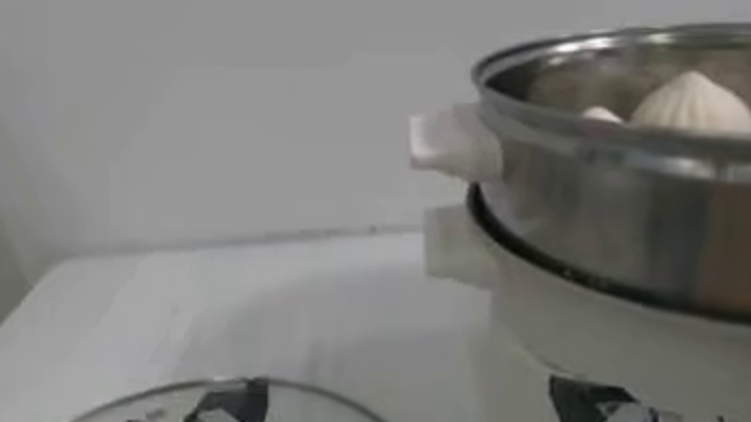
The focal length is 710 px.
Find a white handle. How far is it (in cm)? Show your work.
Pixel: (456, 146)
Edge pixels: (409, 143), (499, 143)
Size in pixels = 499 - 409 = 90 px
True size ~ 4.6 cm
Distance = focal length * true size / size in pixels = 710 * 4.6 / 90 = 36.3 cm
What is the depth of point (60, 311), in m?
0.625
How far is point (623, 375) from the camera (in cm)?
31.0
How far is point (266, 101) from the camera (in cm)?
69.1
